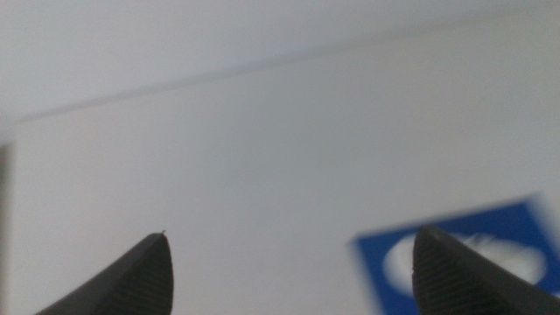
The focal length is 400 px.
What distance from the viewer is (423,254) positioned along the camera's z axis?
0.111 meters

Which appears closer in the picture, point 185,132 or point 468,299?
point 468,299

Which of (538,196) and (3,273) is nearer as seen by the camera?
(538,196)

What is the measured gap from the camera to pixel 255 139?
52.0 centimetres

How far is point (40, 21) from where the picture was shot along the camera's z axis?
0.441 meters

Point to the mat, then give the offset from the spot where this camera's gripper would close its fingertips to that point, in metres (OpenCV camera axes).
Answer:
(516,218), offset (0.240, 0.033, 0.298)

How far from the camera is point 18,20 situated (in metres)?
0.436

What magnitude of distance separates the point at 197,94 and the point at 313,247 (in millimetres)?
278

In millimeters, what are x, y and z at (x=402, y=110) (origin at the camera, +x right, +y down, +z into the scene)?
(149, -62, 499)

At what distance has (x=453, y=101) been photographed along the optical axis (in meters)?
0.490

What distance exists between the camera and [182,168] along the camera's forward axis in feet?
1.710

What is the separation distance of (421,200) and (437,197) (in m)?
0.017

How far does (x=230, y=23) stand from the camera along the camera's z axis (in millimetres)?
489

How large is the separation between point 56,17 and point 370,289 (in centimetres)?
45.1

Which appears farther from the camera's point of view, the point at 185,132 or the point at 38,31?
the point at 185,132

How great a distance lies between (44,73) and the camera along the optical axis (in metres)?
0.519

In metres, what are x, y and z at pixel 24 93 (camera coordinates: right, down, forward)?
(-0.360, -0.092, 0.549)

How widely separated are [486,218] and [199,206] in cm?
32.8
